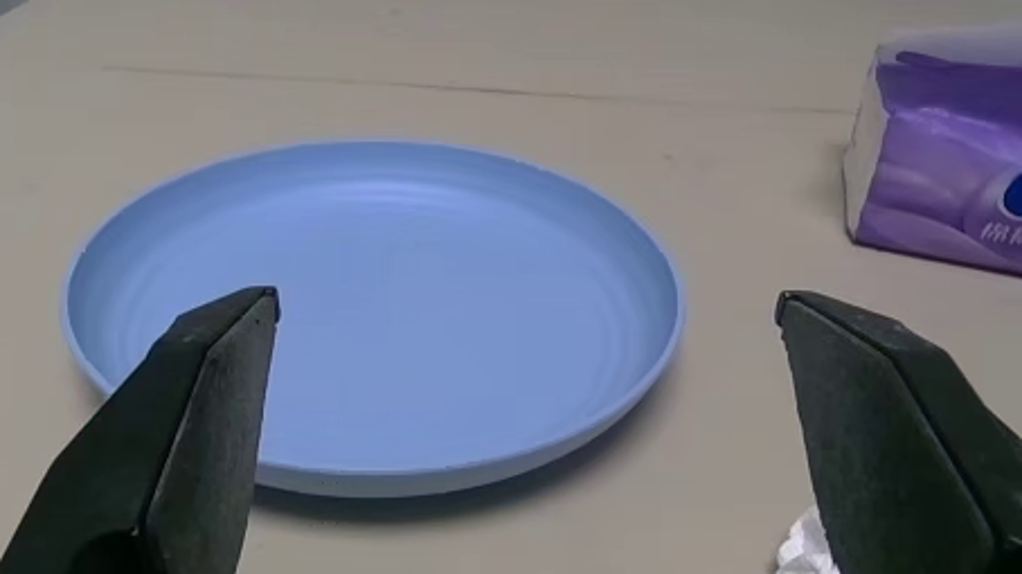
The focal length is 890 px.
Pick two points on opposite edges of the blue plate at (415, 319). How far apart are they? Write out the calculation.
Actual size ~ 17.5 cm
Edges: (64, 319), (683, 319)
Apparent size = 683 - 64 = 619 px
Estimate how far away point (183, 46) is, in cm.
55.2
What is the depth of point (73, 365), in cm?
26.5
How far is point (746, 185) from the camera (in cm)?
39.5
